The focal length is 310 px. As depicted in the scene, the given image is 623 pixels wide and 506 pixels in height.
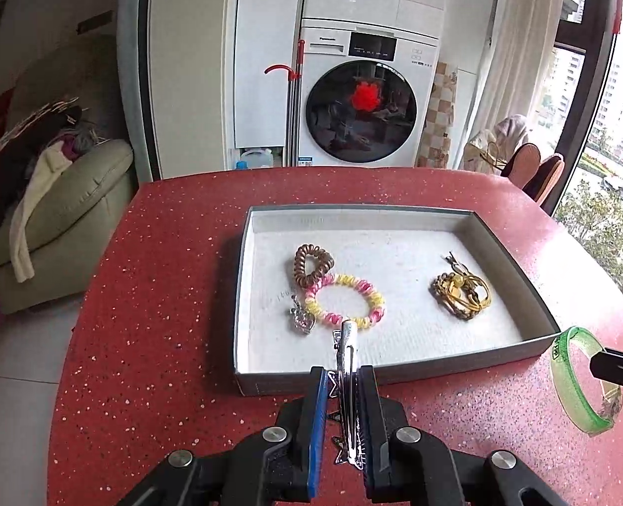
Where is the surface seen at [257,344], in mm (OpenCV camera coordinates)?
(-45, 73, 241)

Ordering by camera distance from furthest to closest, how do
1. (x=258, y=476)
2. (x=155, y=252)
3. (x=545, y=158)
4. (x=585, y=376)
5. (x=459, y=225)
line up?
(x=545, y=158), (x=459, y=225), (x=155, y=252), (x=585, y=376), (x=258, y=476)

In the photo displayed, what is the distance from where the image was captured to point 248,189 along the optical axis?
1.497 ft

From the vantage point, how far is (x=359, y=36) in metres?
1.024

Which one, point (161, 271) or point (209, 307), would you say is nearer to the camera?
point (209, 307)

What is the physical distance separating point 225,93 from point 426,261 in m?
0.935

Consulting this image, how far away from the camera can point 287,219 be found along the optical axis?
0.357m

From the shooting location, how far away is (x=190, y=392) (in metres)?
0.206

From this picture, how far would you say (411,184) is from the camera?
501 mm

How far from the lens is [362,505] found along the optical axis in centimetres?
14.3

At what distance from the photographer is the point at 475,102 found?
134.9 cm

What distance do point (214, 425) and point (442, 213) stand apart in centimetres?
34.8

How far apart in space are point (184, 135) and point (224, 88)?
214 mm

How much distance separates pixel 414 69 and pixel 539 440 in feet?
4.558

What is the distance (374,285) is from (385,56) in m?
1.199

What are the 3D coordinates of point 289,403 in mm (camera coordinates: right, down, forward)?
(-8, 49, 93)

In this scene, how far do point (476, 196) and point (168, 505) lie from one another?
0.582 m

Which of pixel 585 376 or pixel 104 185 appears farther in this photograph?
pixel 104 185

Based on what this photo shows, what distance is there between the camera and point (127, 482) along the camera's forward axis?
0.143m

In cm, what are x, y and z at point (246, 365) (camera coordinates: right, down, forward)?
(-5.1, 8.4, 22.0)

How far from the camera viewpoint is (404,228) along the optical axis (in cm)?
37.8

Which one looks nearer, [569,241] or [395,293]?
[395,293]

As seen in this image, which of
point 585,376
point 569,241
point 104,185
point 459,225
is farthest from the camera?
point 104,185
